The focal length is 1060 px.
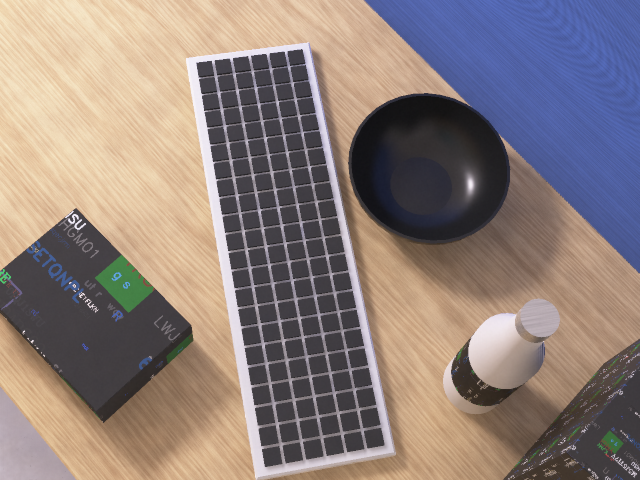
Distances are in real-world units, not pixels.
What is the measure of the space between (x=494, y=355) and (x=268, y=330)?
23.5 centimetres

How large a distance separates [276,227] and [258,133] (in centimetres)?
10.2

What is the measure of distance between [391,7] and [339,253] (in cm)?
51.0

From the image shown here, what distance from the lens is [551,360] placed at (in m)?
1.02

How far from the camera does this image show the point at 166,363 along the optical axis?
988 mm

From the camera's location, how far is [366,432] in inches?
38.21

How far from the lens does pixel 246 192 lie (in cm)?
104.3

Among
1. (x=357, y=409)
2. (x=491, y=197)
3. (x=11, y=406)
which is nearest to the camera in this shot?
(x=357, y=409)

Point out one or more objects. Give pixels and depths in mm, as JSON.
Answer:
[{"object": "bowl", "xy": [428, 169], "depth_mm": 1079}, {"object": "keyboard", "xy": [287, 264], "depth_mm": 1019}]

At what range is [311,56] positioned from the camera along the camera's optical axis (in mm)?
1103

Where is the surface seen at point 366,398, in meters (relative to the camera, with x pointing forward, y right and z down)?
(0.981, 0.043, 0.147)

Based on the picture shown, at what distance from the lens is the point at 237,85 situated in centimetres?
108.4

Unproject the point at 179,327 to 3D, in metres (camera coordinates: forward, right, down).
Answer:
(0.950, -0.126, 0.078)

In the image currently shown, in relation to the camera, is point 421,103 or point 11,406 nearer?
point 421,103

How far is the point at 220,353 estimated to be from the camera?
3.288 ft

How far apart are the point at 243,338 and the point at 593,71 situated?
0.49 metres

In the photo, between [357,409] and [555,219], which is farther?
[555,219]

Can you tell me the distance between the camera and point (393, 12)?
55.96 inches
